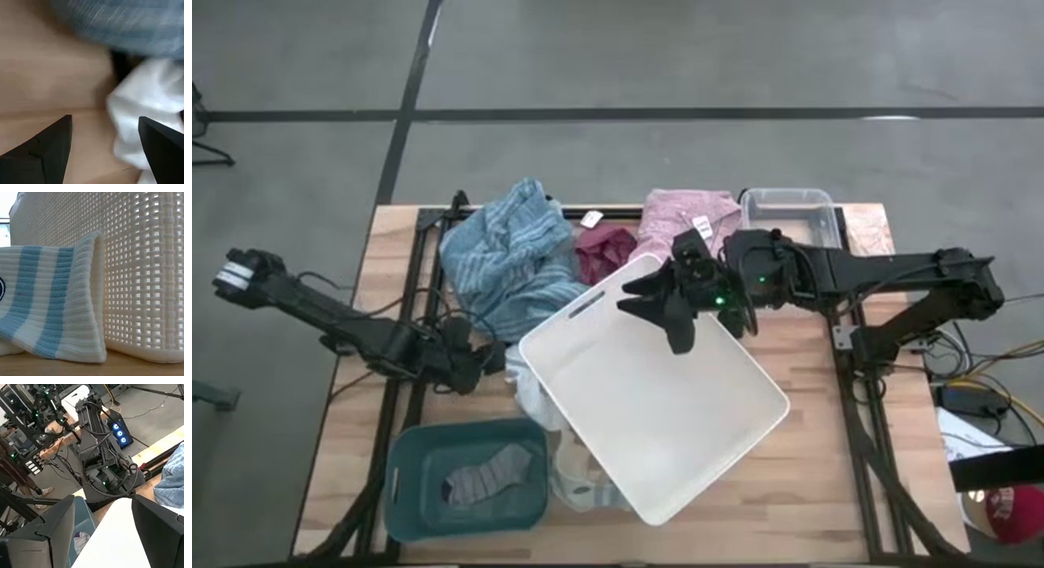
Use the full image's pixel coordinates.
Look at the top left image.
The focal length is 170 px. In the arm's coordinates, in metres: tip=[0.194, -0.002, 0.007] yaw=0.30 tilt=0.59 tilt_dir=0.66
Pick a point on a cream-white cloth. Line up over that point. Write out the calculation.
Cream-white cloth: at (145, 109)
Spot straight below the gripper: (99, 119)
Gap right in the picture ≈ 0.032 m
Gap up in the picture ≈ 0.006 m
Picture right, in the arm's axes = (cos(yaw), sin(yaw)) = (cos(0.30), sin(0.30)) = (0.955, 0.296)
Picture up, in the arm's axes = (-sin(yaw), cos(yaw)) = (-0.296, 0.955)
Move = gap right × picture right + gap up × picture up = 0.032 × (0.955, 0.296) + 0.006 × (-0.296, 0.955) = (0.029, 0.015) m
Target = tip + move = (0.194, -0.002) + (0.029, 0.015) = (0.223, 0.013) m
Length of the move = √(0.029² + 0.015²) = 0.033 m
Lined up before moving (within 0.02 m)? 0.033 ≥ 0.02, so no
